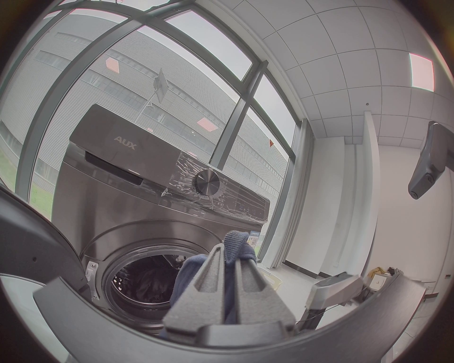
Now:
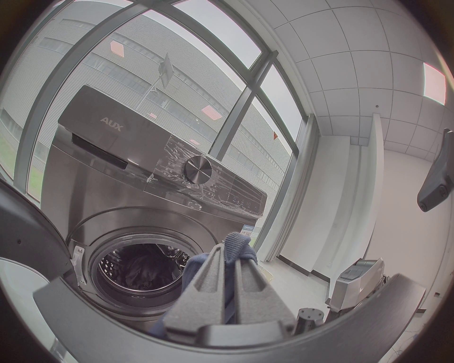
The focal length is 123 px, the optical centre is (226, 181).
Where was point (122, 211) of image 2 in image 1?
[137, 224]
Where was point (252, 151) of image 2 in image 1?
[250, 160]
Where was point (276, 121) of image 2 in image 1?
[271, 129]
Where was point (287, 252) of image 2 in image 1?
[293, 257]
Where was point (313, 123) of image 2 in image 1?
[307, 127]
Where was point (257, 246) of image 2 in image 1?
[262, 252]
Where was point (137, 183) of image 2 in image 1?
[152, 198]
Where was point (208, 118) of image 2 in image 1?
[203, 130]
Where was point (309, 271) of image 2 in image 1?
[317, 274]
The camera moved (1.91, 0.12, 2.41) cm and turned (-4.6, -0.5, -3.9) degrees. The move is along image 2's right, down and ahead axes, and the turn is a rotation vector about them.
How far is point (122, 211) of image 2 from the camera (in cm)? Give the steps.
In image 1: (137, 224)
Lens distortion: too large to triangulate
Depth by eye ≈ 18.7 cm
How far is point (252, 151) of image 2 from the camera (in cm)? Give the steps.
In image 1: (250, 160)
Lens distortion: small
Without the rotation = (250, 160) rotated by (4.6, 0.5, 3.9) degrees = (253, 151)
Disparity in x = 253 - 252 = 1 px, too small to triangulate
Depth by eye ≈ 144.7 cm
